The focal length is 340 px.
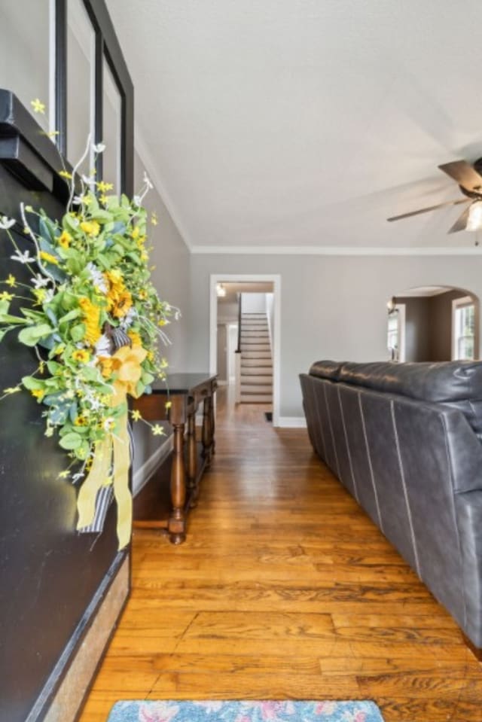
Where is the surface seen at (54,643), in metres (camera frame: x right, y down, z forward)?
(-0.43, 0.65, 0.79)

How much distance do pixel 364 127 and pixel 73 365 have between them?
2.50 m

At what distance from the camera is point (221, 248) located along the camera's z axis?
4.72m

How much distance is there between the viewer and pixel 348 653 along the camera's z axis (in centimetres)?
111

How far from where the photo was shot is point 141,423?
241cm

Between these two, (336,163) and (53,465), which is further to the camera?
(336,163)

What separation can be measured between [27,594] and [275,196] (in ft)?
11.1

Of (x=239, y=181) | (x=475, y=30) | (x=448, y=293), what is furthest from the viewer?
(x=448, y=293)

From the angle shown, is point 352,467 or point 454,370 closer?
point 454,370

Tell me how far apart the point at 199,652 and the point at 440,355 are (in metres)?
8.05

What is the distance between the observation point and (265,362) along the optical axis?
7.84 m

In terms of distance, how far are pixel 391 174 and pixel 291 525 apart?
2825 millimetres

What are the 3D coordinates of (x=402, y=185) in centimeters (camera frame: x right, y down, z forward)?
(144, -156, 304)

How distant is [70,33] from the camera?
1.32 m

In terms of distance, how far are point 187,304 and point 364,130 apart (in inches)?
109

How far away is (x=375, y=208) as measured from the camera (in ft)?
11.5

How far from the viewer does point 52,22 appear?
0.85 meters

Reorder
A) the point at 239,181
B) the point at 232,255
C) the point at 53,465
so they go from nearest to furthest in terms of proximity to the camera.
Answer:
the point at 53,465 → the point at 239,181 → the point at 232,255

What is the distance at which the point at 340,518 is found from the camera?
202 centimetres

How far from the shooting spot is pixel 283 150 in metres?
2.53

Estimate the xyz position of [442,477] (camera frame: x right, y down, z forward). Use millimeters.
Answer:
(645, 374, 1097)

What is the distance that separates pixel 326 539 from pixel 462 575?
812 millimetres

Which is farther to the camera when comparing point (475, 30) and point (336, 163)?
point (336, 163)
